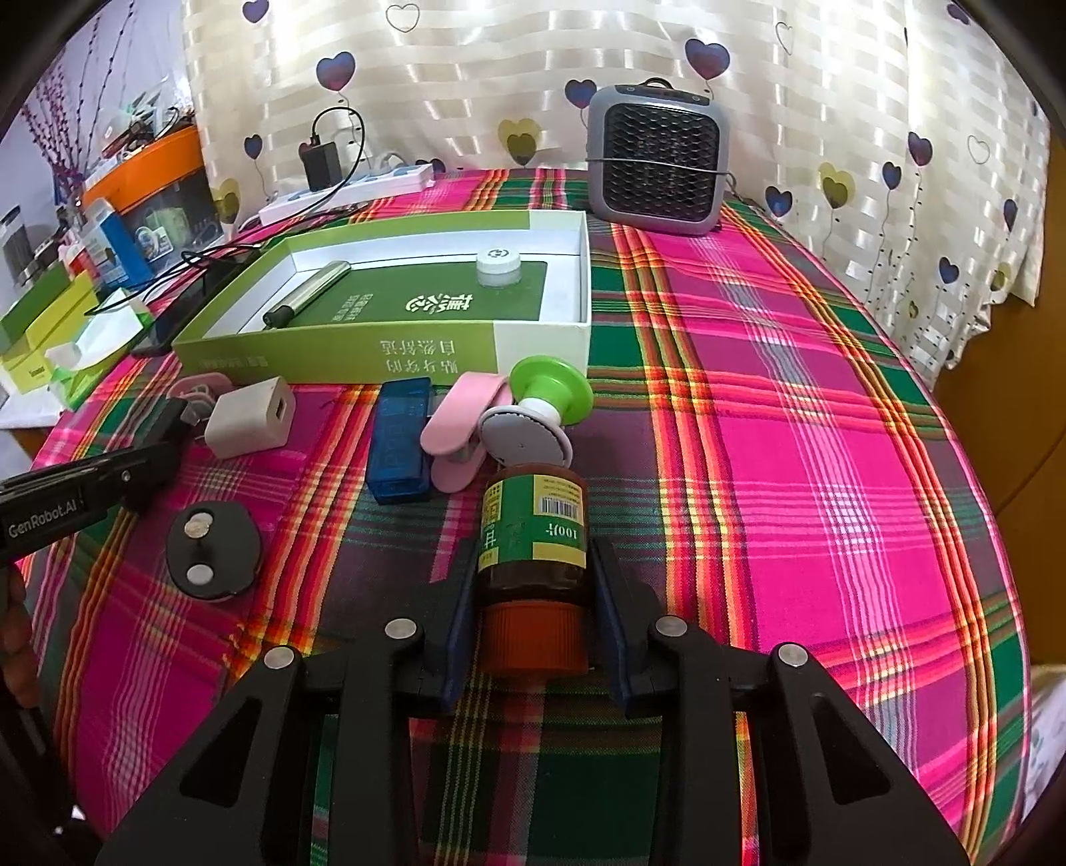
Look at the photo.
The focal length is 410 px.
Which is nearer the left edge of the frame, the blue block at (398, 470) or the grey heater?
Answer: the blue block
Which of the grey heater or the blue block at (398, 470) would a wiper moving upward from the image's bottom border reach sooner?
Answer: the blue block
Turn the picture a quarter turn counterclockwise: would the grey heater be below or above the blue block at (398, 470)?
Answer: above
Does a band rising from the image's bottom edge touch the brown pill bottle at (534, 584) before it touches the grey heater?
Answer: yes
